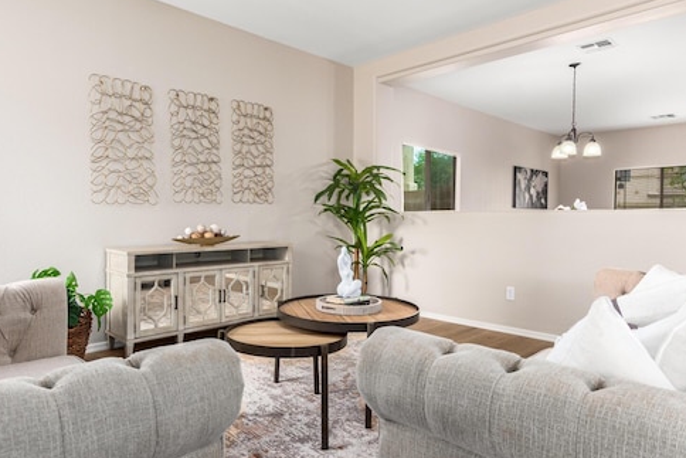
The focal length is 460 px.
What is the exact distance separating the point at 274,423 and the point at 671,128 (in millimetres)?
8559

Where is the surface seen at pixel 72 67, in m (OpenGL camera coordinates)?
(-1.98, 1.18, -3.26)

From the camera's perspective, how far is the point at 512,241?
4.34 meters

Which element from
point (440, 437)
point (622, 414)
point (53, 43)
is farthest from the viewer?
point (53, 43)

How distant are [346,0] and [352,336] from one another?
2.88 m

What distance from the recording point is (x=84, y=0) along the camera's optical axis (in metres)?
3.31

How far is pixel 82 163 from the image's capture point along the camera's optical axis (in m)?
3.32

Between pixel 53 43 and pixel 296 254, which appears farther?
pixel 296 254

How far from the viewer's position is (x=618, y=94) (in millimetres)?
6154

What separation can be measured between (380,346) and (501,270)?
11.7ft

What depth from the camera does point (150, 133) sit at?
12.0 ft

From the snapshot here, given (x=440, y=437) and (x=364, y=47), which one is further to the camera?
(x=364, y=47)

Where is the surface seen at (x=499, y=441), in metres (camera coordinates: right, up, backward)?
(0.29, -0.39, -0.88)

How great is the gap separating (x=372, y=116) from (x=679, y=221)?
2.95 m

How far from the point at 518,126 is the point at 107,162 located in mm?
6784

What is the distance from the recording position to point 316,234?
504 centimetres

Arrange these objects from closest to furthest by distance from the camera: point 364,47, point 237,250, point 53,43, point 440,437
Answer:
point 440,437, point 53,43, point 237,250, point 364,47

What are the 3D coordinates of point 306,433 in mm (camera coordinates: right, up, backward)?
(-174, -968, -2195)

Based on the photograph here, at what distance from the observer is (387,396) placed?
1.07 metres

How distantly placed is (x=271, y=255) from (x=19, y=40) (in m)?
2.52

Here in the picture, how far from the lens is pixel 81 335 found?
292cm

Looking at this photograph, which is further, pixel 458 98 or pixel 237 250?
pixel 458 98

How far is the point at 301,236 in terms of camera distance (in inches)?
192
